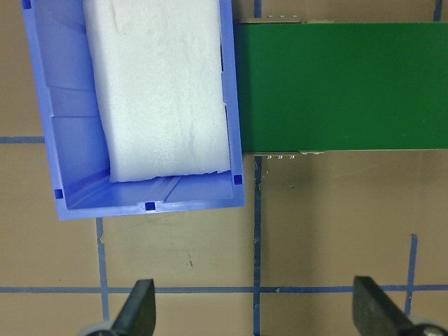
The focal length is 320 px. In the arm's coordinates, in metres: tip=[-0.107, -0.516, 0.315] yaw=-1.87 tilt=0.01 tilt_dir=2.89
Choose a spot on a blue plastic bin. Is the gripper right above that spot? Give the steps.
Blue plastic bin: at (75, 141)
Spot straight below the gripper: (239, 202)
Gap right in the picture ≈ -0.183 m
Gap up in the picture ≈ 0.066 m
Picture right, in the arm's axes = (cos(yaw), sin(yaw)) = (cos(-1.87), sin(-1.87)) = (-0.295, -0.956)
Picture up, in the arm's axes = (-sin(yaw), cos(yaw)) = (0.956, -0.295)
Move = gap right × picture right + gap up × picture up = -0.183 × (-0.295, -0.956) + 0.066 × (0.956, -0.295) = (0.117, 0.155) m
Target = tip + move = (-0.107, -0.516) + (0.117, 0.155) = (0.010, -0.361) m
Distance to move = √(0.117² + 0.155²) = 0.194 m
Lined up (within 0.02 m)? 0.194 ≥ 0.02, so no
